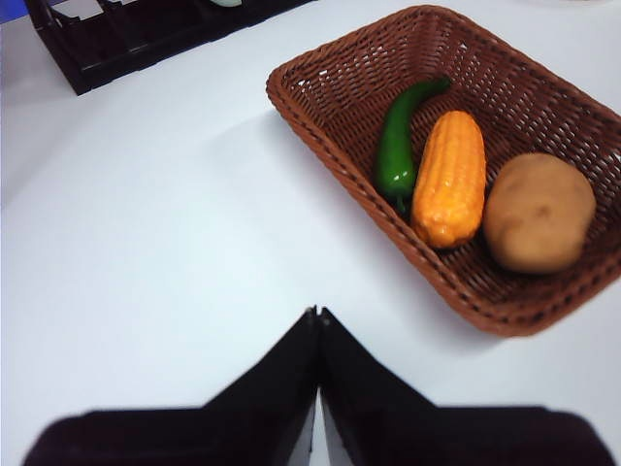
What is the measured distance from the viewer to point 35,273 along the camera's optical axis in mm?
368

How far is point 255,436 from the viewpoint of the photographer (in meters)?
0.056

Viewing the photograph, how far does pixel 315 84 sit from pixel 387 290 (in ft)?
0.652

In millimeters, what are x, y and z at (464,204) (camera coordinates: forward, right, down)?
(281, 93, -19)

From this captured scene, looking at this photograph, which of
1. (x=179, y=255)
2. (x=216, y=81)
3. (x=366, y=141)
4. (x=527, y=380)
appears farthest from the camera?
(x=216, y=81)

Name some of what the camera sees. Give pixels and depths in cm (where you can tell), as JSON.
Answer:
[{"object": "tan potato", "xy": [539, 213], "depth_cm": 26.6}, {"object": "orange corn", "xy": [451, 179], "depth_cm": 29.3}, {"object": "basket", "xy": [330, 131]}, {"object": "green chili pepper", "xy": [400, 139], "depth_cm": 34.8}]

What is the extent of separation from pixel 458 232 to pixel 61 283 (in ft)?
1.018

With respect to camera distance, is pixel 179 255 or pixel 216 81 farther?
pixel 216 81

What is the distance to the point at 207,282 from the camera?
348 mm

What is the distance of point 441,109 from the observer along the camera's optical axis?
408 millimetres

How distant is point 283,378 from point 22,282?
0.363 meters

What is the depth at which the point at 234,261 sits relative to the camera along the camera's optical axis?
35.7 centimetres

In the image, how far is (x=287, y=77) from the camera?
15.12 inches

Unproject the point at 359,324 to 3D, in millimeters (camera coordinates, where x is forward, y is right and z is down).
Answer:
(316, 30, 65)

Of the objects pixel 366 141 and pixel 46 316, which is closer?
pixel 46 316

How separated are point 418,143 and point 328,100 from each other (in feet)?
0.308

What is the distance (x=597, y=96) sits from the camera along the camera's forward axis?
0.417 m

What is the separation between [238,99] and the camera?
471 millimetres
